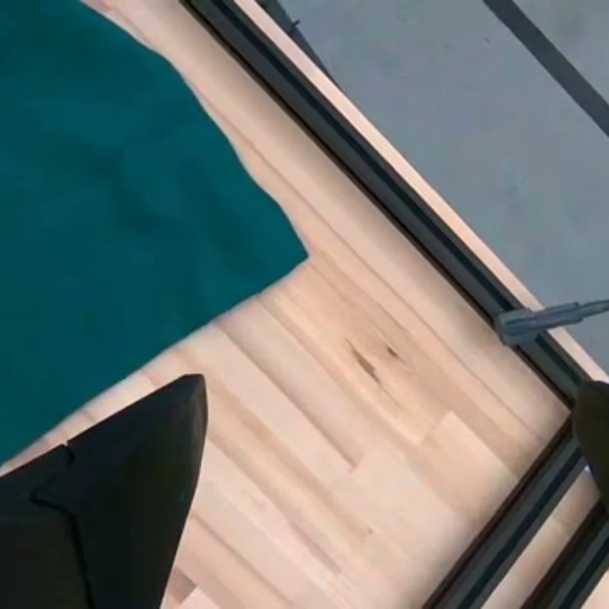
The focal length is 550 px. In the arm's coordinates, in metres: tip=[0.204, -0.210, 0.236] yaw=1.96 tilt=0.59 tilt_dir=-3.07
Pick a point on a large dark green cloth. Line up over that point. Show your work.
Large dark green cloth: pixel (41, 222)
Going straight down, the gripper lands at: (272, 412)
Offset right in the image ≈ -0.141 m
Offset up in the image ≈ 0.109 m
Image right, in the arm's axes = (cos(yaw), sin(yaw)) = (cos(1.96), sin(1.96)) = (-0.379, 0.925)
Image up, in the arm's axes = (-sin(yaw), cos(yaw)) = (-0.925, -0.379)
Move = offset right × image right + offset up × image up = -0.141 × (-0.379, 0.925) + 0.109 × (-0.925, -0.379) = (-0.047, -0.172) m
Target = tip + move = (0.204, -0.210) + (-0.047, -0.172) = (0.157, -0.382) m
Length of the move = √((-0.047)² + (-0.172)²) = 0.178 m
Lined up already (within 0.02 m)? 0.178 ≥ 0.02, so no
